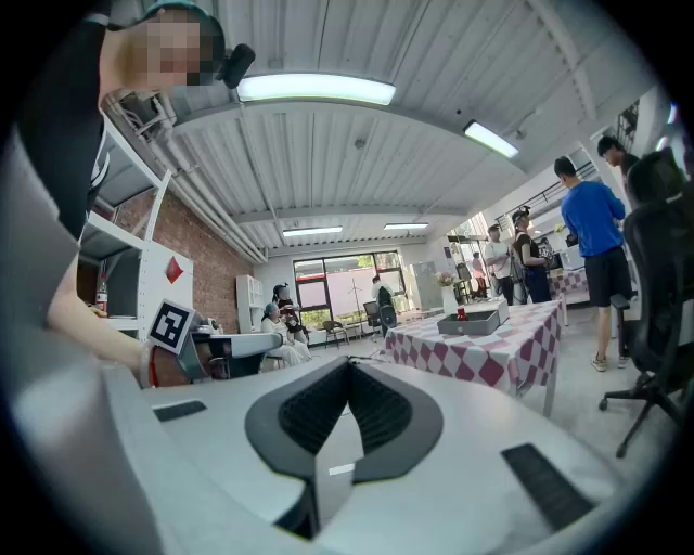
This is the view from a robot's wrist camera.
The difference in camera distance, point (x=346, y=344) minus the box near (x=470, y=323), is 3.50 m.
The difference in camera distance, point (x=382, y=230) minus point (x=268, y=315), is 2.30 m.
The difference in camera distance, point (x=248, y=297) minus point (x=319, y=180), is 0.69 m.
